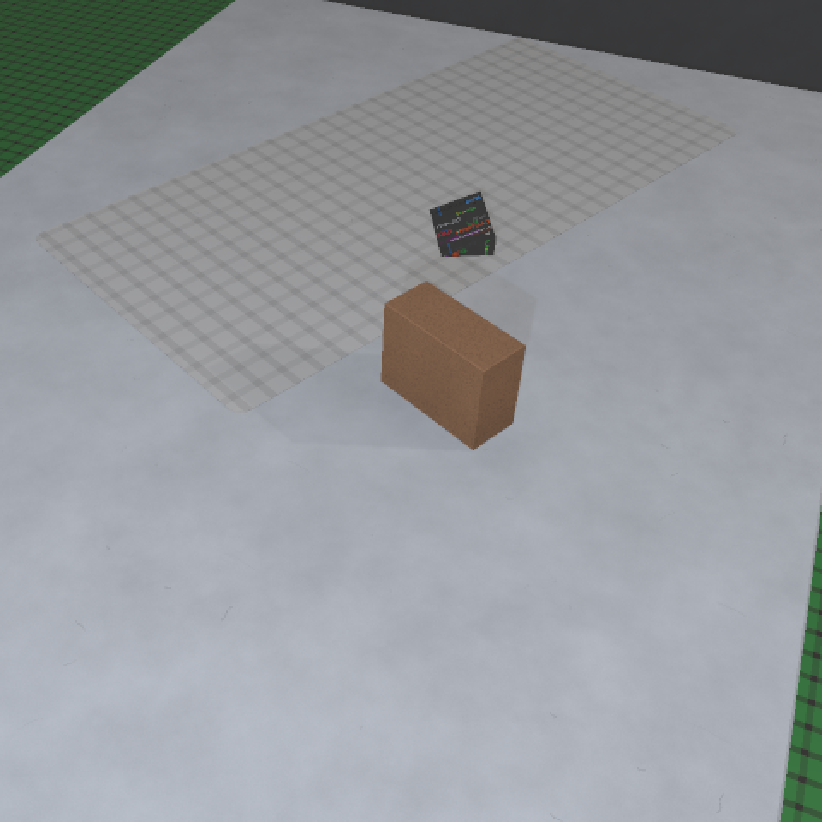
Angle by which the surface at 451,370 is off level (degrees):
90°
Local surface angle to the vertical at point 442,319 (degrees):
90°
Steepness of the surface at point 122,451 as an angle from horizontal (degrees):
0°
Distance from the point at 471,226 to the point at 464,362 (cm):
26.6 cm
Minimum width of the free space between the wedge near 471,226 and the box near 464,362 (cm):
14.0 cm
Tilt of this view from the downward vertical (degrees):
46°
